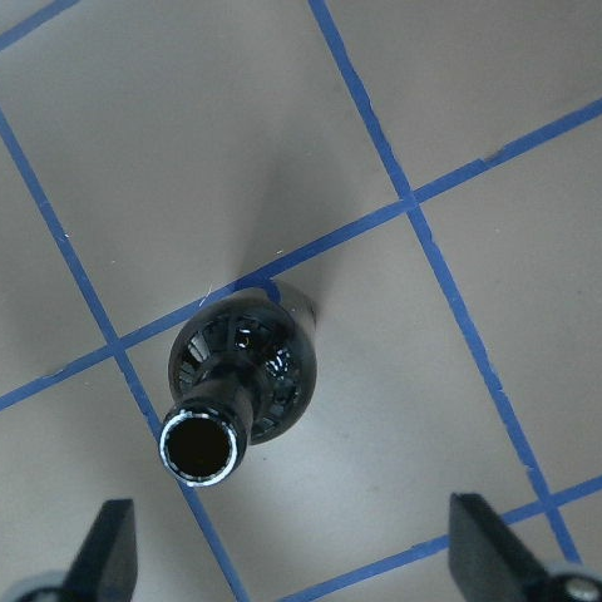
* **the bottle at column 241, row 404 ahead of fingertips along the tool axis (millimetres):** 43
* **lateral correction for the bottle at column 241, row 404:** left
* **up-down alignment to the bottle at column 241, row 404, tool frame (millimetres; positive means down):** -19
